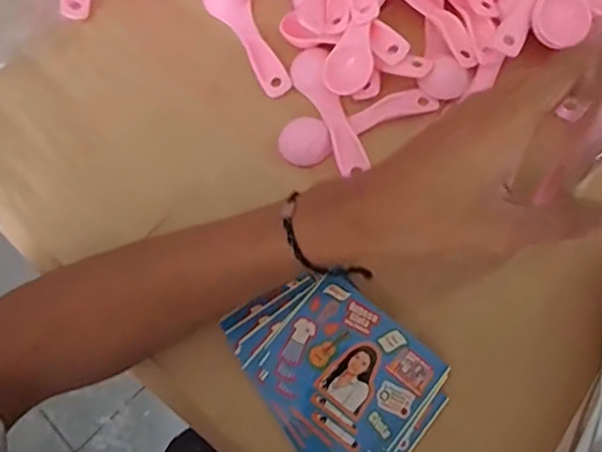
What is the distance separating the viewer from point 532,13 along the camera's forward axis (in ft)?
1.233

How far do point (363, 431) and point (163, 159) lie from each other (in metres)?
0.230

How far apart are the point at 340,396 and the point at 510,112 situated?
0.594ft

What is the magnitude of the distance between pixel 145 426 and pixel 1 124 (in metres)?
0.852

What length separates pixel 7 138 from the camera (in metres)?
0.431

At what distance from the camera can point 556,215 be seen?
0.254 metres

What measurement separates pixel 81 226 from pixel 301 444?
0.689ft

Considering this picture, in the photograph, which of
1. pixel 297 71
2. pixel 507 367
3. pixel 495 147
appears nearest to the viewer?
pixel 495 147

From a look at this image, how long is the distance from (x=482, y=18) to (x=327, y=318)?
0.231m

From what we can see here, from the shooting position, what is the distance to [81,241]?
0.406 m

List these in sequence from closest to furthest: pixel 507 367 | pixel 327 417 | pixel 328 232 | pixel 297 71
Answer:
pixel 328 232, pixel 327 417, pixel 507 367, pixel 297 71

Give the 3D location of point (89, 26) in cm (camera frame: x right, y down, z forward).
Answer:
(-15.8, -15.0, 45.8)

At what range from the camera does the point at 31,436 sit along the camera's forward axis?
4.161 ft

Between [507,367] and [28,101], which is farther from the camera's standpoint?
[28,101]

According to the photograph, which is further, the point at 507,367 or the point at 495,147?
the point at 507,367

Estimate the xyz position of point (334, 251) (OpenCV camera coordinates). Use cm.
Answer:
(1.7, 1.3, 28.0)

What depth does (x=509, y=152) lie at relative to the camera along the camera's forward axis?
0.250m

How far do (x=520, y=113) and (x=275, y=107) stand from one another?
0.205 m

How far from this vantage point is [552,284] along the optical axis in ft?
1.171

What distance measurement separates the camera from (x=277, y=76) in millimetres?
420

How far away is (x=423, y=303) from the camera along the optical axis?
36.3 cm

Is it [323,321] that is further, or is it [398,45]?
[398,45]

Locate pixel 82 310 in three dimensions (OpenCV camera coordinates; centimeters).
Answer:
(-11.6, 4.5, 32.2)
